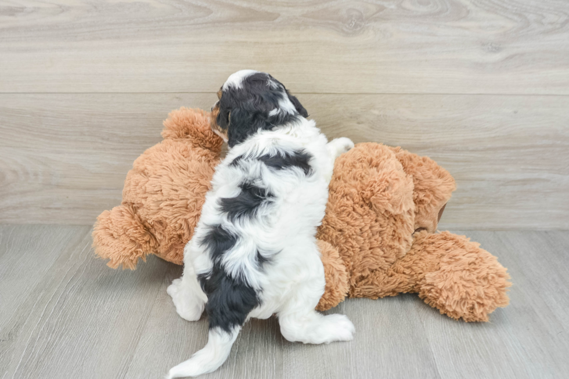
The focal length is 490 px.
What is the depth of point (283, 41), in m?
0.655
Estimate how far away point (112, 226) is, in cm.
61.1
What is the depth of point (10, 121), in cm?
72.9
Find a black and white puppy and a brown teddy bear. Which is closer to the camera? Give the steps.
Black and white puppy: pixel (260, 225), depth ~ 51.6 cm
Brown teddy bear: pixel (348, 233), depth ~ 59.2 cm
Compare the depths: 51.6 < 59.2
Answer: black and white puppy
